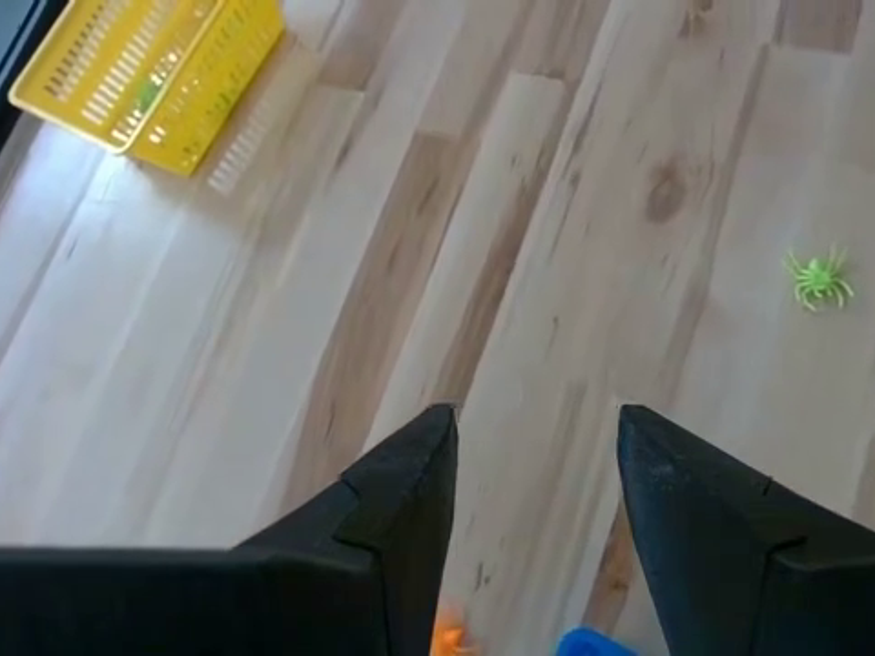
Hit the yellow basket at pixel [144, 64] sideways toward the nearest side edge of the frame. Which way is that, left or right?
left
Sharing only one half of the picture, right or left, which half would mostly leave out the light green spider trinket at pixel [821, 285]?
left
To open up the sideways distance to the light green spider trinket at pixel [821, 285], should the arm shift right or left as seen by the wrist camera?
left
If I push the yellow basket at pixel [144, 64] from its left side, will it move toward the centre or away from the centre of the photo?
toward the centre
